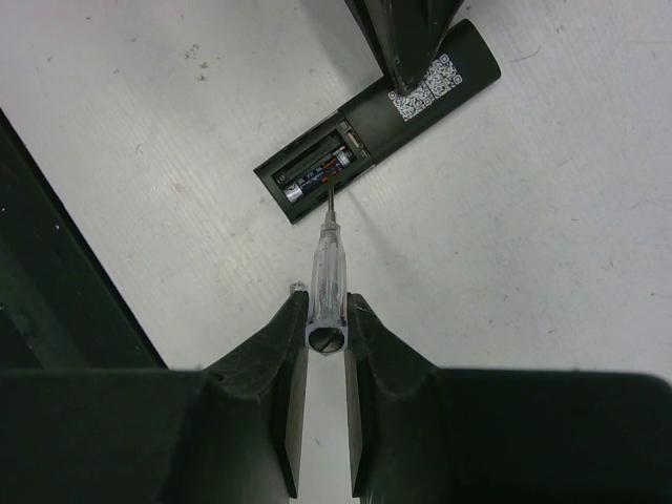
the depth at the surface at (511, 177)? ~10.0 in
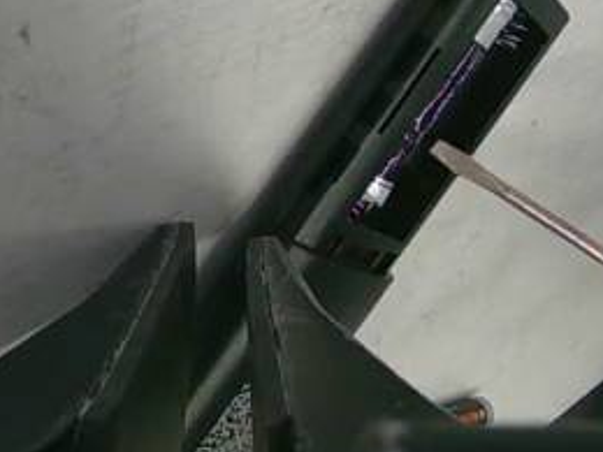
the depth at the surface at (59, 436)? ~2.7 in
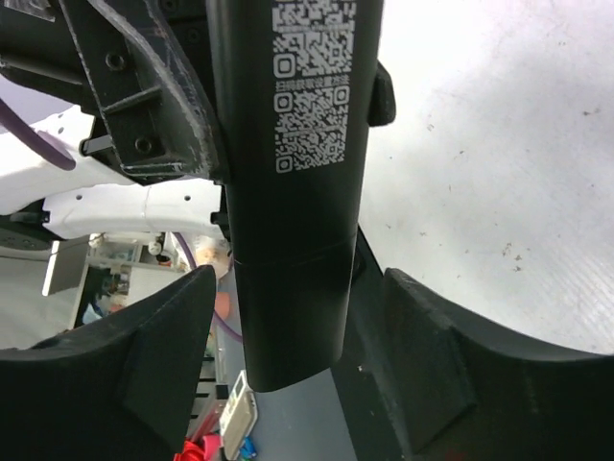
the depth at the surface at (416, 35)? ~16.1 in
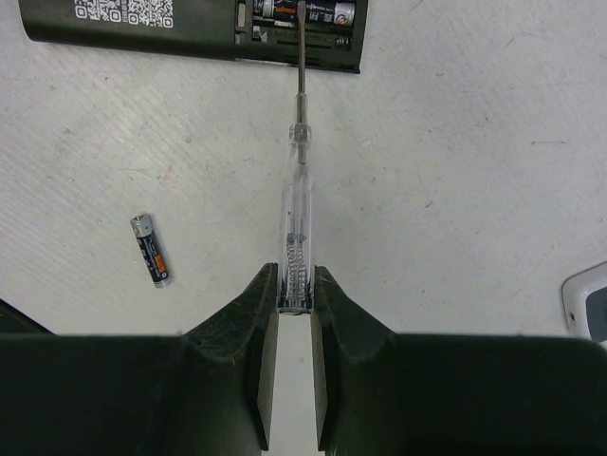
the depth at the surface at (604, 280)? ~9.3 in
